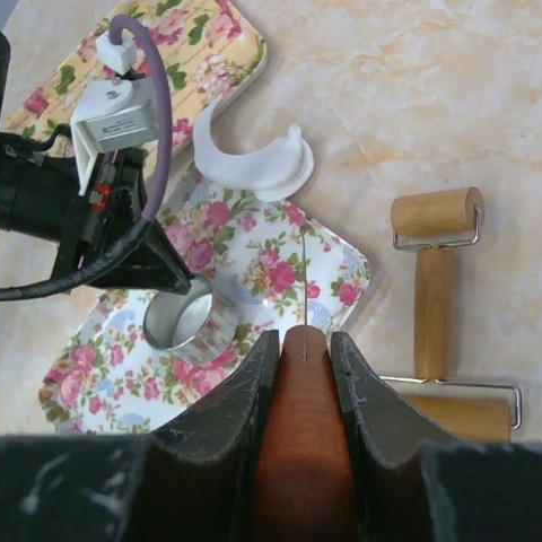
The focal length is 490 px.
Q1. Does the brown wooden handle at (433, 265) measure less than 10 mm in width? Reply YES or NO.
A1. NO

Q2. Compared to the brown wooden handle, does the floral tray at (116, 388) lie to the left or the right in this wrist-camera image?
A2. left

Q3. In the image, to move the brown wooden handle to the floral tray at (116, 388), is the direction down or up?
A3. down

